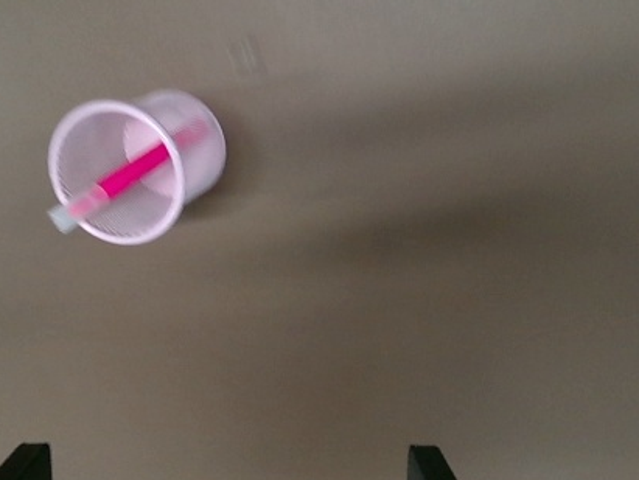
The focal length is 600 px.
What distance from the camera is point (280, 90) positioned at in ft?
1.397

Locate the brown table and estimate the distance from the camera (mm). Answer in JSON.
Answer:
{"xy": [515, 38], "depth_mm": 392}

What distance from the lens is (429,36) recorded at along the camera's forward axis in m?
0.399

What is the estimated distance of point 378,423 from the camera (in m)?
0.508

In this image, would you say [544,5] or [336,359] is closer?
[544,5]

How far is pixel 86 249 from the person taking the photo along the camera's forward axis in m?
0.496

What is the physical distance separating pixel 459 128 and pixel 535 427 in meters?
0.245

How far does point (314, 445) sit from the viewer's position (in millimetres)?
526

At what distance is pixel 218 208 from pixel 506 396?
0.267 meters

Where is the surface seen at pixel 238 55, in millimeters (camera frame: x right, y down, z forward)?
(-58, -131, 421)

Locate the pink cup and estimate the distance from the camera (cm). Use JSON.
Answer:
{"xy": [196, 154], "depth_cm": 38.9}

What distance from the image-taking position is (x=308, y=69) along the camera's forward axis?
418 millimetres

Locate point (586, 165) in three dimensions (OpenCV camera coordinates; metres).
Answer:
(0.177, -0.050, 0.413)

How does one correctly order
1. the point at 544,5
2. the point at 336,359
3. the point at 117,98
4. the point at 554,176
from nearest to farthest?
the point at 544,5 < the point at 554,176 < the point at 117,98 < the point at 336,359

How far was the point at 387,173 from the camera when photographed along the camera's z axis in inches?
17.13

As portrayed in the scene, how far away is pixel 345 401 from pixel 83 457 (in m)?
0.275

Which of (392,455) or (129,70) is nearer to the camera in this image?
(129,70)

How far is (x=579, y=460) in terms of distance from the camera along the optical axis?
0.490 meters

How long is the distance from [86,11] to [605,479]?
53.6 centimetres
